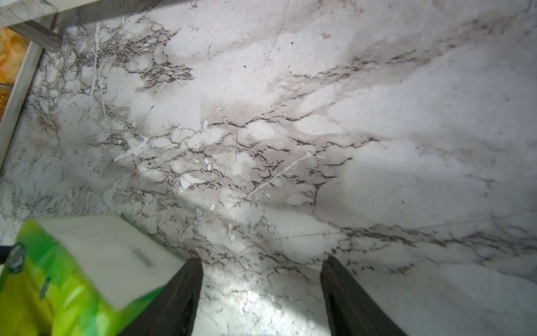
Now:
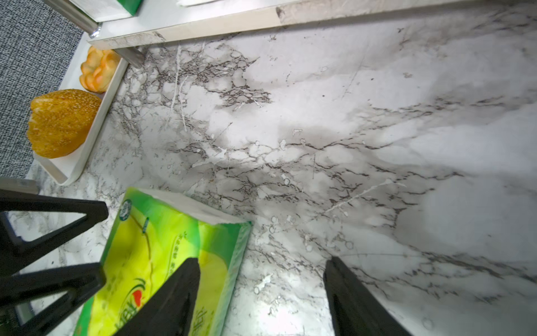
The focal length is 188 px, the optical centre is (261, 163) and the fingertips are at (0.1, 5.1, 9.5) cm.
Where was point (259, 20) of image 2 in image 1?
out of view
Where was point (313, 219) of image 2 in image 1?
[236, 205]
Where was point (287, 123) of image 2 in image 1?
[209, 101]
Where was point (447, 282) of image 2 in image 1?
[364, 257]
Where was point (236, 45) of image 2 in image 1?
[156, 16]
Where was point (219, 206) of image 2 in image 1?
[142, 203]
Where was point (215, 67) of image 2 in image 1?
[135, 44]
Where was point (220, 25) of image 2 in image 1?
out of view
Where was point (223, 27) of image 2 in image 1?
out of view
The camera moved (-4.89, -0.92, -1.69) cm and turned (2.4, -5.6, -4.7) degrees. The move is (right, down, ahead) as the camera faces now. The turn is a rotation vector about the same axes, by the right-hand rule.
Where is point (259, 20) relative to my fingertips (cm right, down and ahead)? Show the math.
Same point in image 1: out of view, so can't triangulate
Estimated depth ≈ 14.4 cm
Right of the camera ≈ -0.1 cm
Down from the camera ≈ -10.2 cm
Offset = (right, down, depth) - fingertips = (-0.1, -10.2, 14.4) - (0.1, 5.1, 9.5) = (-0.2, -15.3, 4.9) cm
If I closed now, would that point be between the fingertips? no
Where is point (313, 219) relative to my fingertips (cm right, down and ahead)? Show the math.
Same point in image 1: (236, 205)
Lens distortion: small
Corrected for the turn = (236, 205) rotated by (-2.4, 5.6, 4.7) degrees = (251, 211)
Disparity in x = 251 - 313 = -62 px
Pixels from centre = 251 - 261 = -10 px
Depth = (focal length · move right - pixels from centre · move ahead) / disparity = (188 · (-4.89) - (-10) · (-1.69)) / (-62) = (-919.32 - 16.9) / (-62) = -936.22 / (-62) = 15.1 cm
Right of the camera ≈ 4.2 cm
Down from the camera ≈ 4.2 cm
Offset = (right, down, depth) - fingertips = (4.2, 4.2, 15.1) - (0.1, 5.1, 9.5) = (4.1, -0.9, 5.6) cm
If I closed now, would that point be between the fingertips? no
